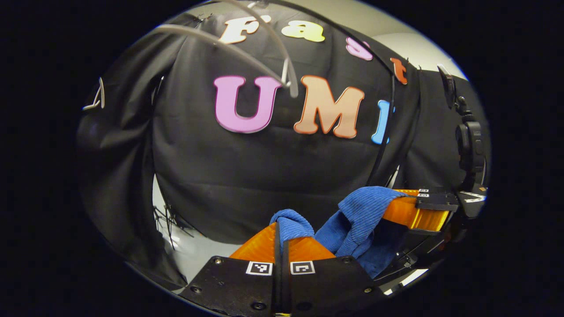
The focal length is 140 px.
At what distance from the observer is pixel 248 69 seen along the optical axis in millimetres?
470

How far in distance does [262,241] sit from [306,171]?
603 mm

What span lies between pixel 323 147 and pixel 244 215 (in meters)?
0.582

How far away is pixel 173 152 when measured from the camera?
0.559 metres

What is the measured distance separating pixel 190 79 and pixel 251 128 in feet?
1.458

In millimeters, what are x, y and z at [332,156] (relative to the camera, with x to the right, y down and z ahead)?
(258, -21, 688)

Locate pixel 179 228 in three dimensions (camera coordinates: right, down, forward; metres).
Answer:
(-0.743, 0.566, 0.714)

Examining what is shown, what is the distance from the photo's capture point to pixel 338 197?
794mm

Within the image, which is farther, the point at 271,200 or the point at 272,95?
the point at 271,200

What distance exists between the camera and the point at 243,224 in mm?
725

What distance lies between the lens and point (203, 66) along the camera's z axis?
456 millimetres

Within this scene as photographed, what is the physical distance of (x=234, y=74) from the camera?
474 millimetres

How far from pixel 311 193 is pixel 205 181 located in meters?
0.566

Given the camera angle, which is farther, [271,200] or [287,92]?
[271,200]

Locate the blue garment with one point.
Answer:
(352, 220)

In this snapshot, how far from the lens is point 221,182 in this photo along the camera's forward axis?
2.066ft

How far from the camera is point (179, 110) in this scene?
50.9 centimetres

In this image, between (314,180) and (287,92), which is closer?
(287,92)
